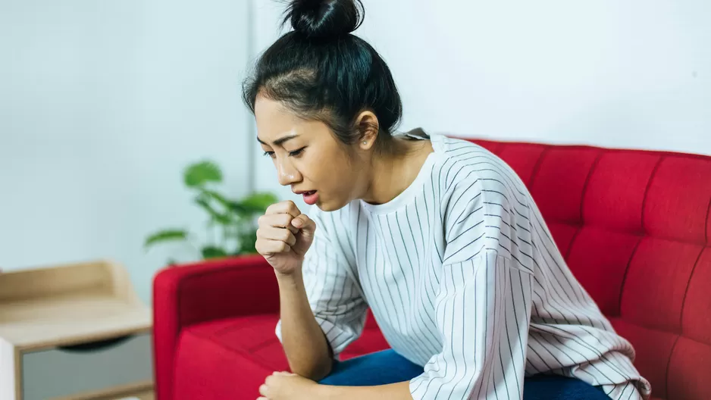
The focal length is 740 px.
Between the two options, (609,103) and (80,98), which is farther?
(80,98)

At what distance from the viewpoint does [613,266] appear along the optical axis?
58.4 inches

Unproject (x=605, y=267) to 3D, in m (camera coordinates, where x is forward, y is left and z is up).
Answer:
(1.50, -0.51, -0.14)

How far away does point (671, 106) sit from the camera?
1.70m

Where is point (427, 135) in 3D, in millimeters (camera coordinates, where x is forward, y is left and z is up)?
(1271, -123, 110)

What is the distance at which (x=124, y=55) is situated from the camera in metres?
2.95

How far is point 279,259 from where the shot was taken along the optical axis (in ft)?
3.95

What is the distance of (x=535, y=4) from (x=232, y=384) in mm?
1274

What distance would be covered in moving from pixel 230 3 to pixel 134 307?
148cm

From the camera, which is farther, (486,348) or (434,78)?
(434,78)

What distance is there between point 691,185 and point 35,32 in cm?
233

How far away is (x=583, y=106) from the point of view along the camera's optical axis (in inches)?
75.4

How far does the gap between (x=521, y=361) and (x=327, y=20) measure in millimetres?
572

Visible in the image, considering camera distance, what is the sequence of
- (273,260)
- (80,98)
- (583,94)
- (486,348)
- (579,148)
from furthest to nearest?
(80,98), (583,94), (579,148), (273,260), (486,348)

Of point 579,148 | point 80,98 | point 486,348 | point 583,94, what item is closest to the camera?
point 486,348

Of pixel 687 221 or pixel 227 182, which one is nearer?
pixel 687 221

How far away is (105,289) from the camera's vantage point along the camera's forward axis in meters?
2.59

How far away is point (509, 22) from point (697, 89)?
2.02 feet

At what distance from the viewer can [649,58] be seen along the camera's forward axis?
1.75 m

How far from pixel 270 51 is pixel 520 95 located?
3.71ft

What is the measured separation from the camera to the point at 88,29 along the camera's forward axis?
2850mm

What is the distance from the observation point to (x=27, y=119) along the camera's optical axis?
9.05 feet

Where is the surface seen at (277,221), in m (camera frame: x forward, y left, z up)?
(1.17, 0.12, -0.03)
